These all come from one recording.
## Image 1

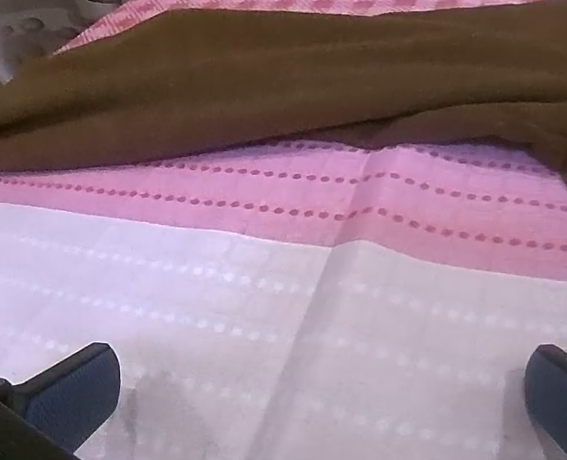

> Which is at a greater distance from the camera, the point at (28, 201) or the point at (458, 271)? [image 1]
The point at (28, 201)
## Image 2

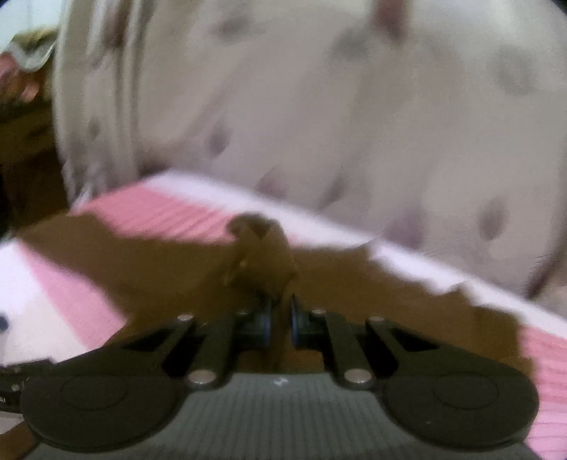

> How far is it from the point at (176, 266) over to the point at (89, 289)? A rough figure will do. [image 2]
11cm
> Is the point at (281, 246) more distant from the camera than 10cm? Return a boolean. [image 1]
True
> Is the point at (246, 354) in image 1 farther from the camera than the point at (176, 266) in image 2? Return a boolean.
False
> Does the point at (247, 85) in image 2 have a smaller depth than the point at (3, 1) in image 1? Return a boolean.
True
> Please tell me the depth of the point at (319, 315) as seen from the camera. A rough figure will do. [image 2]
9cm
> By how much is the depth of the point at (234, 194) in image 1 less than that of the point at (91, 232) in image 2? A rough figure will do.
7cm
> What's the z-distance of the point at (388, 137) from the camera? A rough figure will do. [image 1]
22cm
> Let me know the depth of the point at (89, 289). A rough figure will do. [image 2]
24cm
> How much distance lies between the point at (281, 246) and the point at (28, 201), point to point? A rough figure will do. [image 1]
11cm
